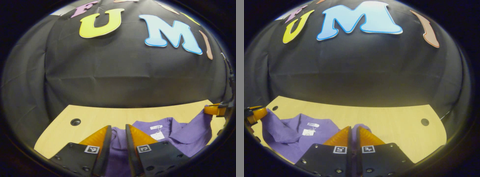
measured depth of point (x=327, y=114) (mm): 297
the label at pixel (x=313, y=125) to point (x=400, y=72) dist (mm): 407
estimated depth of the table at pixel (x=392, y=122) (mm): 275
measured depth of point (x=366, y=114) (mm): 318
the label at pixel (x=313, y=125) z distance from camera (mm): 220
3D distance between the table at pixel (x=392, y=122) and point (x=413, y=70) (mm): 262
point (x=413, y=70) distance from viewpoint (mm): 281
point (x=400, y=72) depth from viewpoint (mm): 290
